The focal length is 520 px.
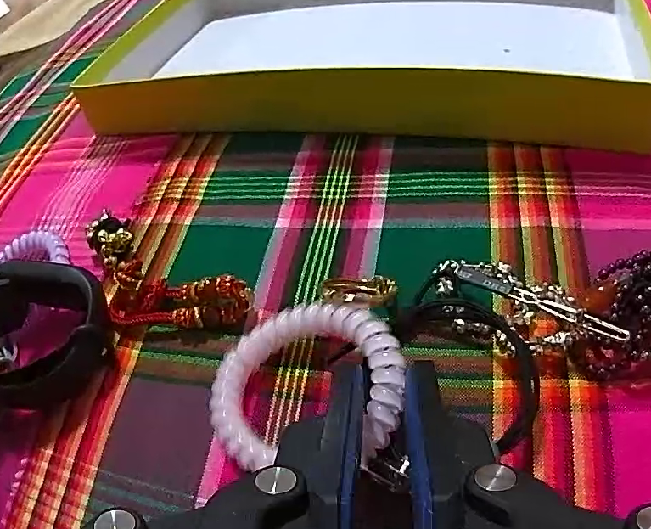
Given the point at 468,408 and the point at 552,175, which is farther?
the point at 552,175

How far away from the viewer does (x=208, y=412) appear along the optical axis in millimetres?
147

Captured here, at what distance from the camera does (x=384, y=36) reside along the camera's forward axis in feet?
0.865

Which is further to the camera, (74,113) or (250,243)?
(74,113)

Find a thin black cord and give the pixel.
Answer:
(527, 391)

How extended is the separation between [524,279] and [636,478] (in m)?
0.069

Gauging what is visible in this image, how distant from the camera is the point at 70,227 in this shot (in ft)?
0.725

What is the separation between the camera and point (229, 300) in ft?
0.534

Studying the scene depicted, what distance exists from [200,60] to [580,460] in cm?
28.9

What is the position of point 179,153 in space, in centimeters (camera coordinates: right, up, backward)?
(-6.9, 5.1, -23.5)

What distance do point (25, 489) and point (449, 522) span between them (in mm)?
142

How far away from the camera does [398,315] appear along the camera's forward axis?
6.01 inches

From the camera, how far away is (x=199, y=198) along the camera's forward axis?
21.1 cm

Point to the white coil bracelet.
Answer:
[264,348]

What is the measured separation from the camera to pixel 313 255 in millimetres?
177

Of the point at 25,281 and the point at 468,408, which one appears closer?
the point at 468,408

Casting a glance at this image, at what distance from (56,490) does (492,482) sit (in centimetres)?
13.4

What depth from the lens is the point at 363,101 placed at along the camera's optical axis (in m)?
0.197

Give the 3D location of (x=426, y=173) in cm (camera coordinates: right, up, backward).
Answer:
(3.7, 3.4, -18.9)
